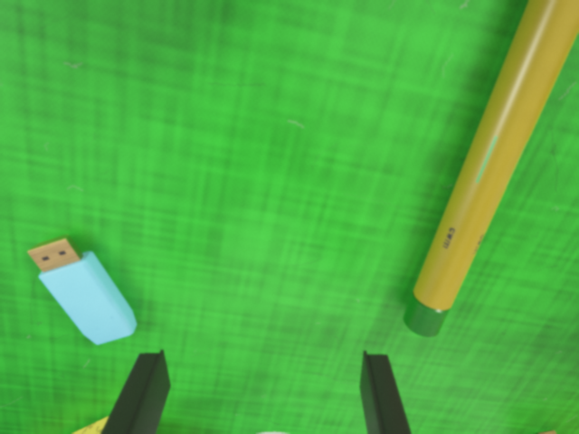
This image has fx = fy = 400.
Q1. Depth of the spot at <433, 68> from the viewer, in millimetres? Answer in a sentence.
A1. Relative to the camera, the spot at <433, 68> sits at a depth of 116 millimetres.

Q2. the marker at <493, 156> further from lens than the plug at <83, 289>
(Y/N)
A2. N

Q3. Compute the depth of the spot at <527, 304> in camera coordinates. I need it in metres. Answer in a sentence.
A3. The distance between the lens and the spot at <527, 304> is 0.16 metres.

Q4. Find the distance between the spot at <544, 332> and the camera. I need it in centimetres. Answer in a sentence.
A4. Seen from the camera, the spot at <544, 332> lies at a depth of 17 centimetres.

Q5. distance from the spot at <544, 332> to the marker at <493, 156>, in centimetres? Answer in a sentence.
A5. Measured point to point, the spot at <544, 332> and the marker at <493, 156> are 10 centimetres apart.

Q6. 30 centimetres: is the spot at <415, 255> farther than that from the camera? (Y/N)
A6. N

